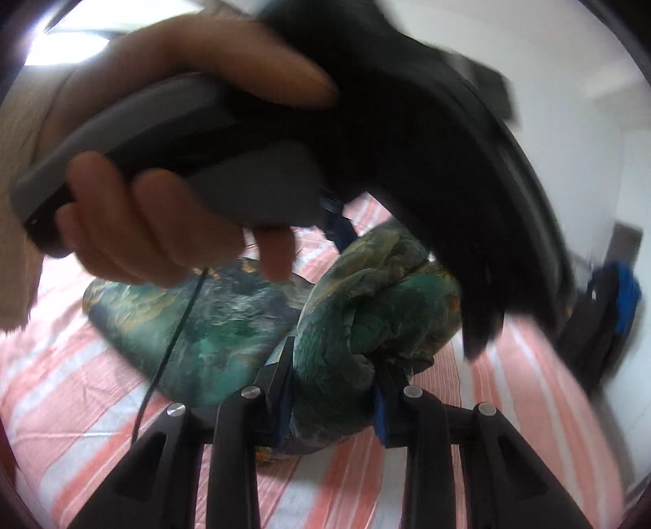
(1) Which lies at a shorter distance from the camera: the point at <455, 362> or the point at <305, 435>?
Solution: Closer: the point at <305, 435>
(2) Judge whether the point at <502, 335> lies more than 10 inches away from the camera. (yes/no)
Solution: yes
(3) How much extra distance from the camera does the point at <324, 471> have compared with the point at <366, 384> in inches?
Solution: Approximately 3.2 inches.
(4) please estimate depth for the point at <319, 427>
Report lengths in inches.
Solution: I'd estimate 4.2 inches.
